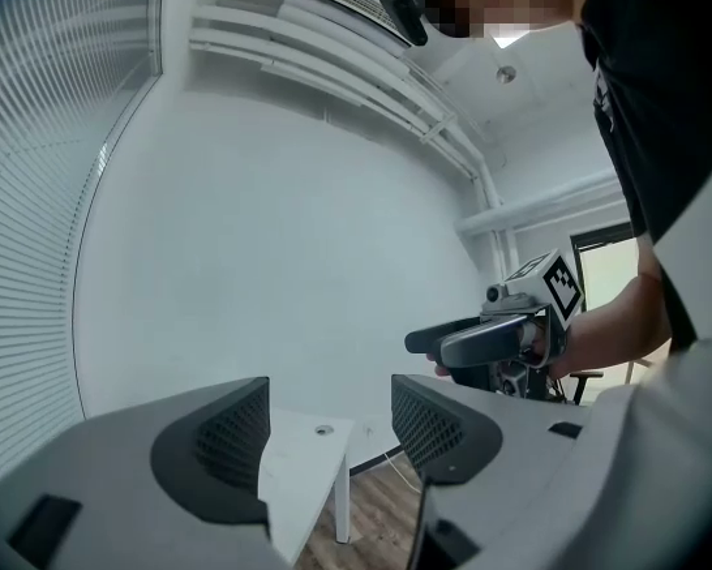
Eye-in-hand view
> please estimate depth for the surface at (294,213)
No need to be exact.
approximately 105 cm
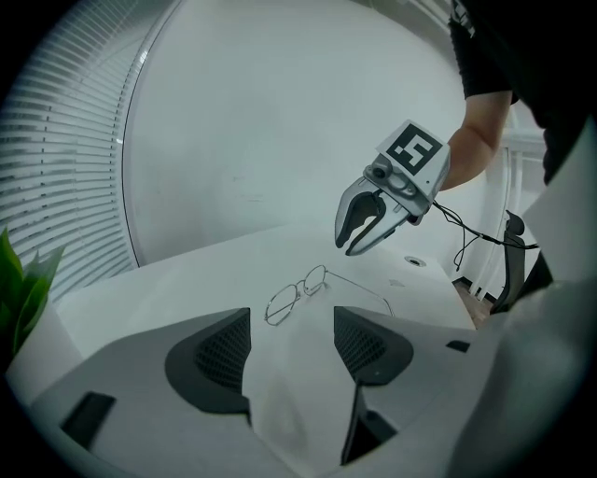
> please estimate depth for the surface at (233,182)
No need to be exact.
approximately 58 cm
